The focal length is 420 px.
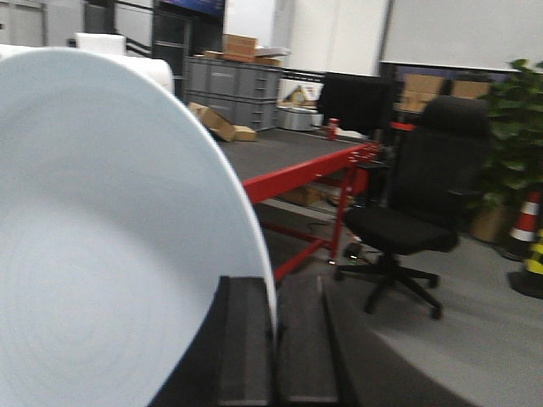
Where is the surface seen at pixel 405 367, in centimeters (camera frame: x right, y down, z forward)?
(2.5, 3.3, 7.8)

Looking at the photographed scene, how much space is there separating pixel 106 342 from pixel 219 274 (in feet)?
0.18

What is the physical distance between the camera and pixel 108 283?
0.16 metres

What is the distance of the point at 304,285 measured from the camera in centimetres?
10.6

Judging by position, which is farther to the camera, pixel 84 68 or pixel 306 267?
pixel 306 267

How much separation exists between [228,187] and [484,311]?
252.6 cm

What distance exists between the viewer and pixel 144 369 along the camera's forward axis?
6.00 inches

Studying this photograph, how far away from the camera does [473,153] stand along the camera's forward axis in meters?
2.24

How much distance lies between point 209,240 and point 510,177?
322.0cm

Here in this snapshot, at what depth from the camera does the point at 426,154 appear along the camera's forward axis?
94.69 inches

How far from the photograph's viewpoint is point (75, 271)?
0.17 metres

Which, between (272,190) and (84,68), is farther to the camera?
(272,190)

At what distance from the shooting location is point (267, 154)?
7.055 feet

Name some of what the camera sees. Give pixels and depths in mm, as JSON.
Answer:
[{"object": "white round plate", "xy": [110, 246], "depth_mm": 161}]

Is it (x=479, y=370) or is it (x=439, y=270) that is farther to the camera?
(x=439, y=270)

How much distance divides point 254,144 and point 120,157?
7.460ft

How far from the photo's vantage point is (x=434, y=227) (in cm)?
226.0

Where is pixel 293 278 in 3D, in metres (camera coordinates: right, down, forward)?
(0.006, 0.023, 0.107)
